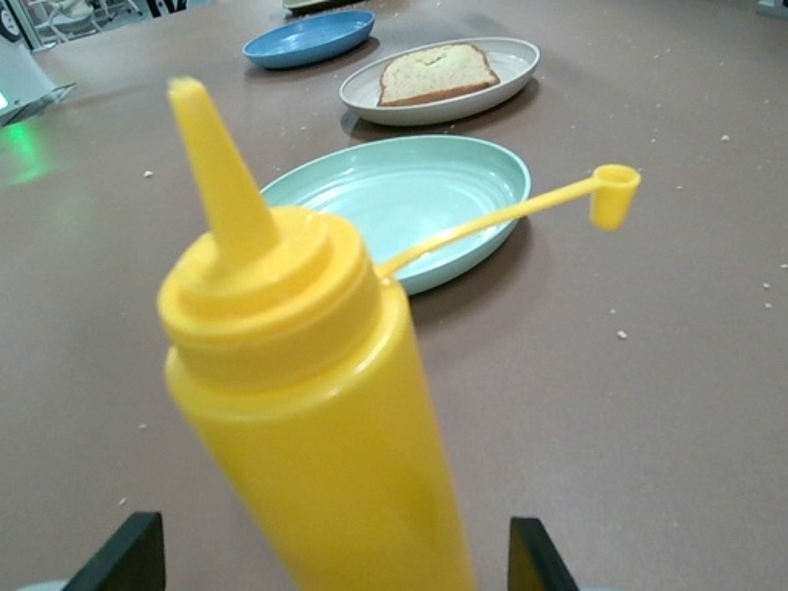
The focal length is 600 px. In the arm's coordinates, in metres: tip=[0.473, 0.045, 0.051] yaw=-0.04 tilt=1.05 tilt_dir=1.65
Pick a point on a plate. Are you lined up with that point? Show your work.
Plate: at (414, 187)
Where the gripper would land, going straight down: (342, 529)
Gap right in the picture ~ 0.029 m
Gap up in the picture ~ 0.304 m
Picture right, in the arm's axes = (cos(yaw), sin(yaw)) = (cos(-0.04), sin(-0.04)) = (0.999, -0.040)
Picture up, in the arm's axes = (-sin(yaw), cos(yaw)) = (0.040, 0.999)
Move = gap right * picture right + gap up * picture up = 0.029 * (0.999, -0.040) + 0.304 * (0.040, 0.999) = (0.041, 0.303) m
New position = tip + move = (0.473, 0.045) + (0.041, 0.303) = (0.514, 0.348) m
Length of the move = sqrt(0.041**2 + 0.303**2) = 0.306 m
Lined up (within 0.02 m)? 0.306 >= 0.02, so no
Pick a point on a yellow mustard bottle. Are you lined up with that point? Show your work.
Yellow mustard bottle: at (293, 364)
Where the gripper would land, going straight down: (342, 529)
Gap right in the picture ~ 0.014 m, after correcting for the viewing angle (in raw pixels, the point is left of the landing spot)
Gap up in the picture ~ -0.024 m, after correcting for the viewing angle (in raw pixels, the point is above the landing spot)
Picture right, in the arm's axes = (cos(yaw), sin(yaw)) = (cos(-0.04), sin(-0.04)) = (0.999, -0.040)
Picture up, in the arm's axes = (-sin(yaw), cos(yaw)) = (0.040, 0.999)
Move = gap right * picture right + gap up * picture up = 0.014 * (0.999, -0.040) + (-0.024) * (0.040, 0.999) = (0.013, -0.025) m
New position = tip + move = (0.473, 0.045) + (0.013, -0.025) = (0.486, 0.020) m
Length of the move = sqrt(0.013**2 + (-0.025)**2) = 0.028 m
Lined up (within 0.02 m)? 0.028 >= 0.02, so no
